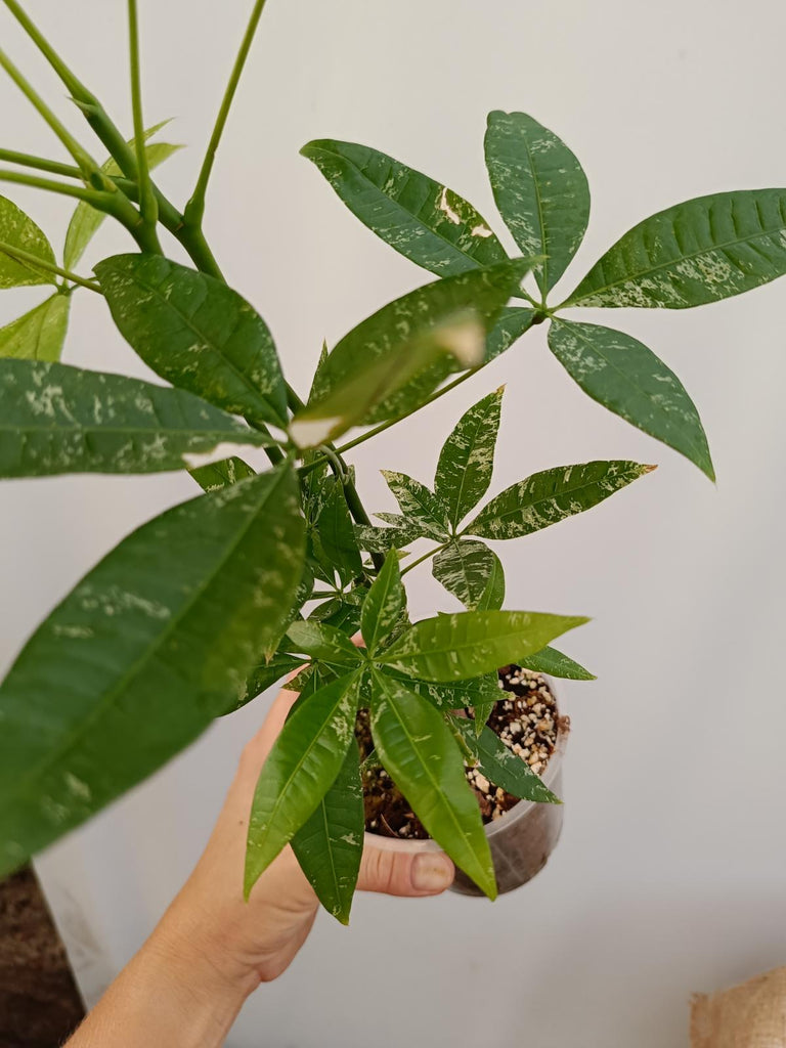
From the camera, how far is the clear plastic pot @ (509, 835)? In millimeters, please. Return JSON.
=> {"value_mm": 615}
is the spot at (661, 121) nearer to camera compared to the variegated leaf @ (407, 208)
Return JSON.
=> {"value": false}
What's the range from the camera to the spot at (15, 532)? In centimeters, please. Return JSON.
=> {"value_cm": 77.4}
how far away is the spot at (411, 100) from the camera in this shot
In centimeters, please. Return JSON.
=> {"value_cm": 63.0}
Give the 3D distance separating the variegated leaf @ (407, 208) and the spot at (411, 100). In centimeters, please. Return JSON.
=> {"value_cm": 25.2}
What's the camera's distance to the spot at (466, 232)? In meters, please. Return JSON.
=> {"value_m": 0.409}
